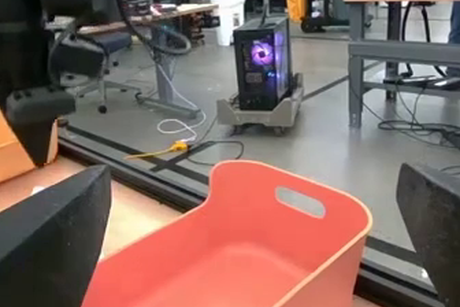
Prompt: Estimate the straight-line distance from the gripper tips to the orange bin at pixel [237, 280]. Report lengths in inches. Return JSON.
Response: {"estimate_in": 10.5}

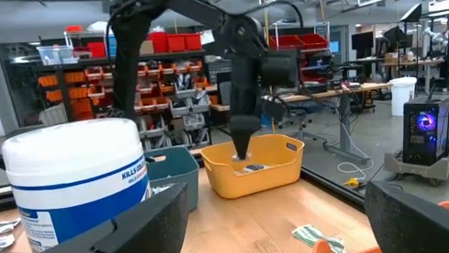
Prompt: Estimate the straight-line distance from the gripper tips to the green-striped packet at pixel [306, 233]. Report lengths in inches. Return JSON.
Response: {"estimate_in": 14.1}

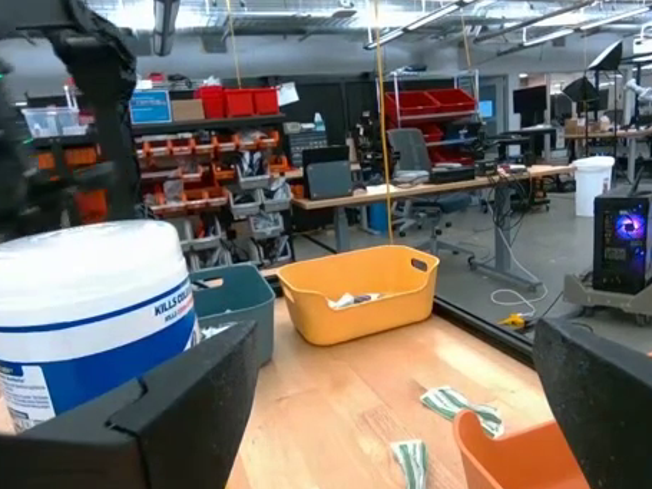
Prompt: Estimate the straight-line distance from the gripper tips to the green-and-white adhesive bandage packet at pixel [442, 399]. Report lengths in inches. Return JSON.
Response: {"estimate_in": 14.1}

